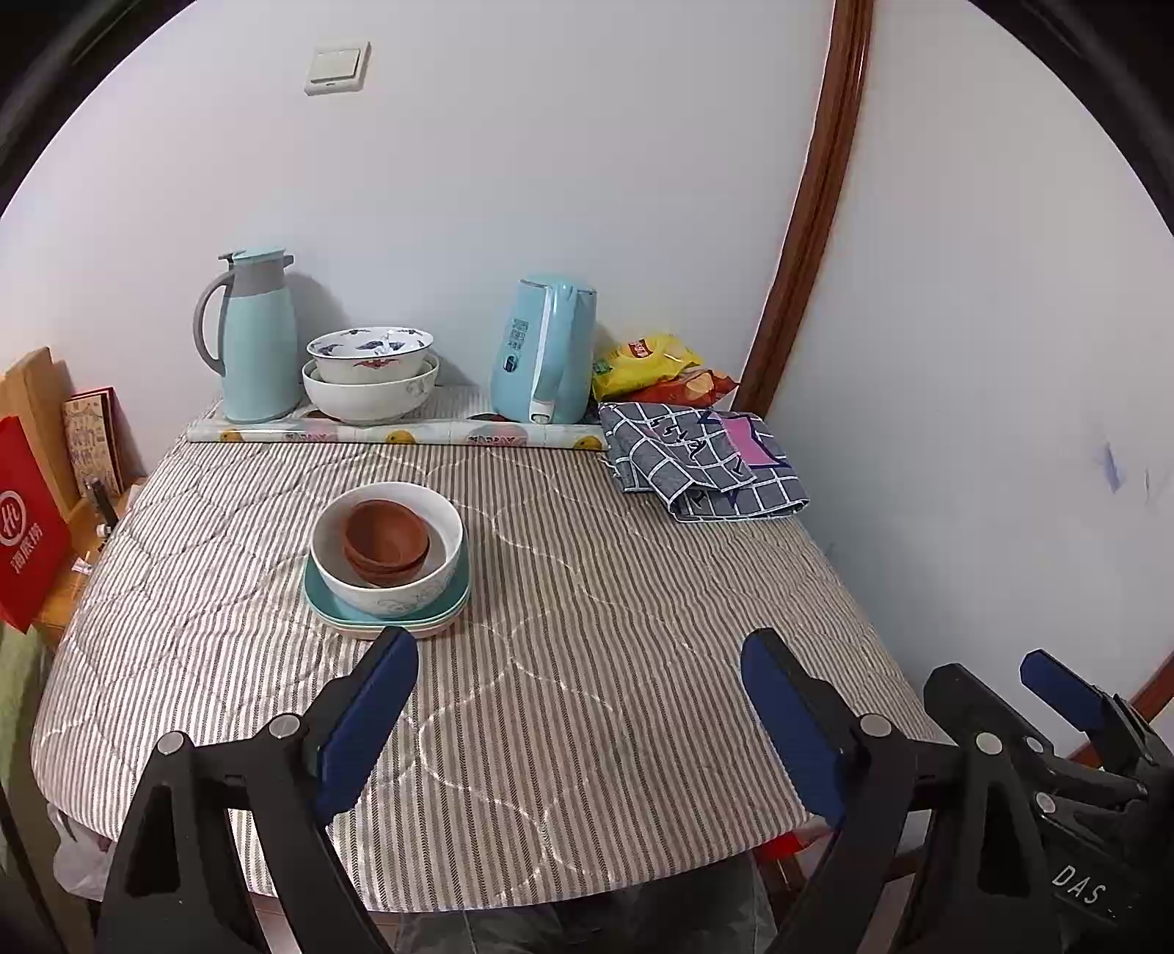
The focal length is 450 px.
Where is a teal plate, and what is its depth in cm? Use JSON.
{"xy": [323, 601], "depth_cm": 30.4}
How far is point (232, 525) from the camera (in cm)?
37.4
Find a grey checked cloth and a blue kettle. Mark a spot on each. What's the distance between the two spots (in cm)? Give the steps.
Grey checked cloth: pixel (715, 465), depth ≈ 58.6 cm
Blue kettle: pixel (540, 382), depth ≈ 53.9 cm
Gap across the image ≈ 25.0 cm
Depth gap = 58.6 − 53.9 = 4.7 cm
Total distance = √(gap across the image² + depth gap²) = √(25.0² + 4.7²) = 25.4 cm
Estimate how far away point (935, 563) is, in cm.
47.5
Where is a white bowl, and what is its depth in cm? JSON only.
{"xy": [446, 531], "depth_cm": 35.6}
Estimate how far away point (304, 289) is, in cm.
53.3
